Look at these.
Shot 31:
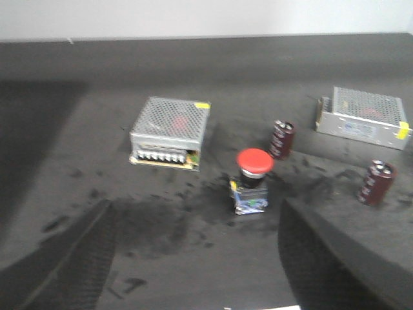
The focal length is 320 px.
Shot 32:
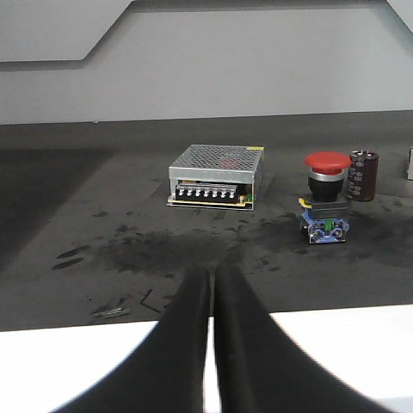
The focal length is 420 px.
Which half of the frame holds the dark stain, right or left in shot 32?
left

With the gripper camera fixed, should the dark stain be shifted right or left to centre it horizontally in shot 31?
right

